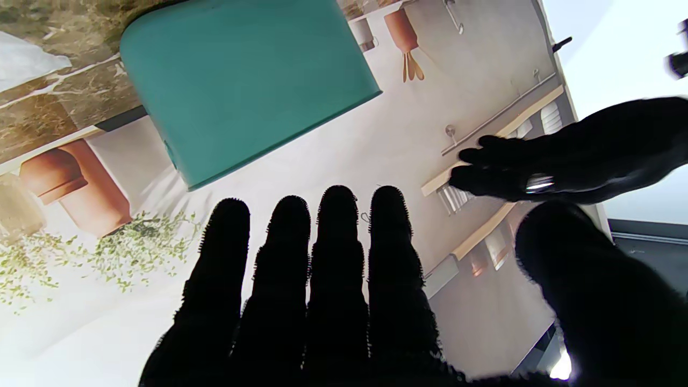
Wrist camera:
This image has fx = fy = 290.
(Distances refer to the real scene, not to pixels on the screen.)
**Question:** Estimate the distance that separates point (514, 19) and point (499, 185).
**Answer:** 89.5 cm

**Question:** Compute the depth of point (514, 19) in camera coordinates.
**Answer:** 89.6 cm

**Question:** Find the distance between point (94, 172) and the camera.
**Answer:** 49.1 cm

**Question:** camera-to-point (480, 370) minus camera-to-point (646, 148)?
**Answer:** 65.3 cm

